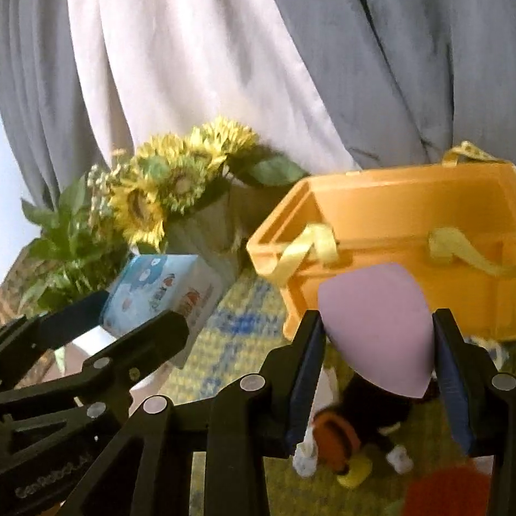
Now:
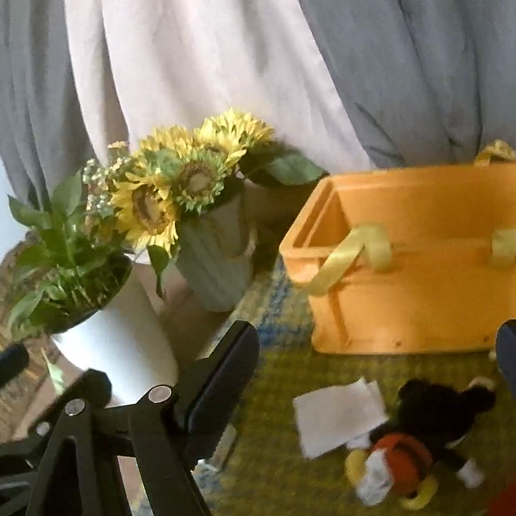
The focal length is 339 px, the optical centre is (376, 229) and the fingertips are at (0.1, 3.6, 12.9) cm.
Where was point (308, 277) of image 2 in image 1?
[270, 271]
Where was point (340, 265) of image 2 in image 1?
[294, 260]
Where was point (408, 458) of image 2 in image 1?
[335, 436]
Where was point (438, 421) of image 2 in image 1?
[376, 406]
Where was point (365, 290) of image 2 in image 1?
[321, 283]
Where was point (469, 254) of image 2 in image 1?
[411, 251]
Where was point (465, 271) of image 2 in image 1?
[409, 267]
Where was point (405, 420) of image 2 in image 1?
[345, 403]
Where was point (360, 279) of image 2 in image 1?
[316, 273]
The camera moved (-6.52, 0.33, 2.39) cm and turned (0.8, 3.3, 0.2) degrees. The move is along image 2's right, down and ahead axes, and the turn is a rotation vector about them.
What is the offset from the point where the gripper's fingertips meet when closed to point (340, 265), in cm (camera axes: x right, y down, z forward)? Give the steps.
Match in image 1: (294, 260)
Lens distortion: small
Without the rotation = (294, 260) rotated by (-0.8, -3.3, -0.2) degrees = (273, 266)
Disparity in x = 273 - 340 = -67 px
Pixels from centre = 273 - 376 = -103 px
Depth = (focal length · move right - pixels from centre · move ahead) / disparity = (339 · (-6.52) - (-103) · 2.39) / (-67) = (-2210.28 - (-246.17)) / (-67) = -1964.11 / (-67) = 29.3 cm
Right of the camera = (x - centre x) · depth / focal length = (340 - 376) · 29.3 / 339 = -3.1 cm
Down from the camera = (y - centre y) · depth / focal length = (265 - 229) · 29.3 / 339 = 3.1 cm
Offset = (right, down, depth) - fingertips = (-3.1, 3.1, 29.3) - (0.1, 3.6, 12.9) = (-3.2, -0.5, 16.4) cm
Between the fingers? no
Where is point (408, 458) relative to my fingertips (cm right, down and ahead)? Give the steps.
Match in image 1: (335, 436)
Lens distortion: too large to triangulate
Estimated depth ≈ 19.0 cm
Right of the camera ≈ 2.1 cm
Down from the camera ≈ 15.4 cm
Offset = (right, down, depth) - fingertips = (2.1, 15.4, 19.0) - (0.1, 3.6, 12.9) = (2.0, 11.8, 6.1) cm
Between the fingers? no
